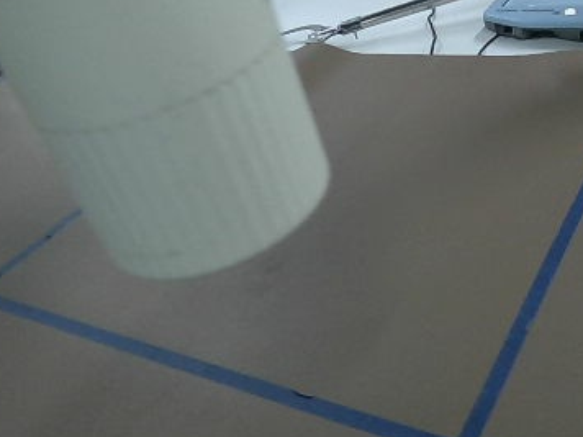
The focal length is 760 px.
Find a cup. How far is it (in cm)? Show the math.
Position in the image: (167, 112)
Edge pixels: (39, 132), (285, 47)
Apparent size = sqrt((285 - 39)**2 + (132 - 47)**2) = 260 px
Real size ~ 8.0 cm
Depth = focal length * real size / apparent size = 760 * 8.0 / 260 = 23.4 cm
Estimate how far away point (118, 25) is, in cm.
20.9
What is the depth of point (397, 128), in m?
0.628
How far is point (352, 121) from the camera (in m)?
0.658
